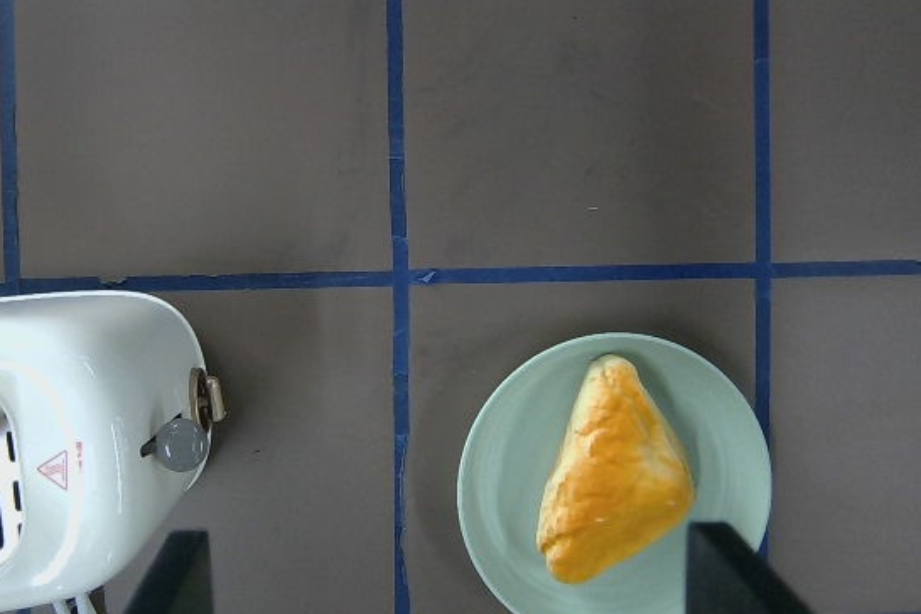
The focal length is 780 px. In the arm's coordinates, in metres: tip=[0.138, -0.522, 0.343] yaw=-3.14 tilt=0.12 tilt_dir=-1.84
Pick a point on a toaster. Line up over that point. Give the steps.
Toaster: at (98, 395)
Where the gripper would land: (389, 362)
Offset right in the image ≈ -0.133 m
Offset up in the image ≈ 0.006 m, ignoring height (the point only appears below the landing spot because of the viewpoint)
Image right, in the arm's axes = (cos(yaw), sin(yaw)) = (cos(-3.14), sin(-3.14)) = (-1.000, -0.002)
Image up, in the arm's axes = (-sin(yaw), cos(yaw)) = (0.002, -1.000)
Move = offset right × image right + offset up × image up = -0.133 × (-1.000, -0.002) + 0.006 × (0.002, -1.000) = (0.133, -0.006) m
New position = tip + move = (0.138, -0.522) + (0.133, -0.006) = (0.271, -0.528) m
Distance to move = √(0.133² + (-0.006)²) = 0.133 m
Lined up before the move (within 0.02 m)? 0.133 ≥ 0.02, so no
